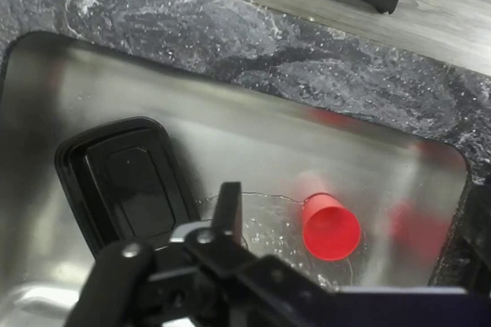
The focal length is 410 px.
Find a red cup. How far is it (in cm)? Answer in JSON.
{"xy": [330, 227], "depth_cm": 54.8}
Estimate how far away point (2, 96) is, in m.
0.419
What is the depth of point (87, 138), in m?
0.527
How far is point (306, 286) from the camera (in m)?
0.089
